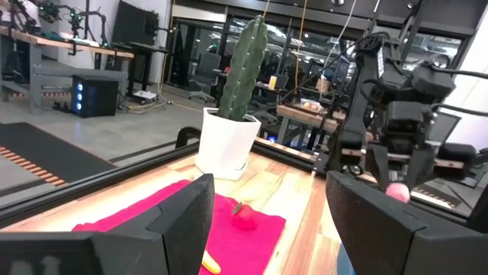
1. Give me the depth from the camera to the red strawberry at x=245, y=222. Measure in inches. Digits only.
16.1
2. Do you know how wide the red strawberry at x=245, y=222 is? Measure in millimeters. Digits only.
37
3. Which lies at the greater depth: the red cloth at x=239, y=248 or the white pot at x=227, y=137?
white pot
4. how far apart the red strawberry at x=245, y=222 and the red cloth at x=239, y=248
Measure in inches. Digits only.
1.8
